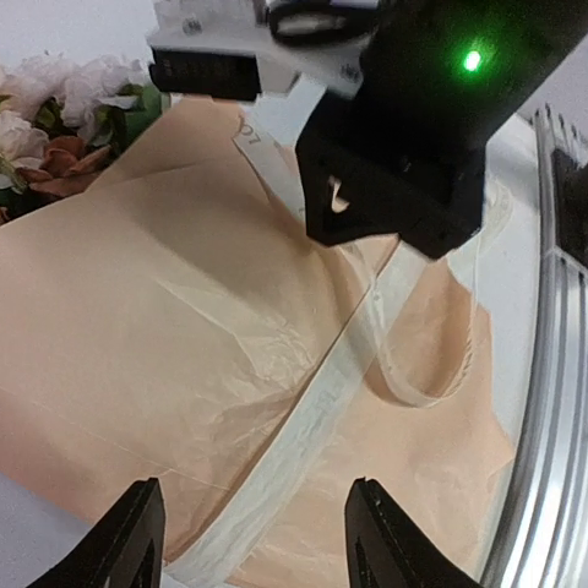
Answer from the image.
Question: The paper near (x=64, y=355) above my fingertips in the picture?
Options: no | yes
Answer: yes

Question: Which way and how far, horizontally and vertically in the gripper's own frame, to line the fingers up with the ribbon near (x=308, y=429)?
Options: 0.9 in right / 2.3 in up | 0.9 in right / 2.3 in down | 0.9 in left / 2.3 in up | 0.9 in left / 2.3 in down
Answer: 0.9 in right / 2.3 in down

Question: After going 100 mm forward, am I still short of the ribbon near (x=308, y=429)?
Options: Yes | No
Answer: No

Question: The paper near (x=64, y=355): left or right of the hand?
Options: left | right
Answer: left

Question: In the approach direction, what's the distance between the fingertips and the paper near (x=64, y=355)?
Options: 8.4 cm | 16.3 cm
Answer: 8.4 cm

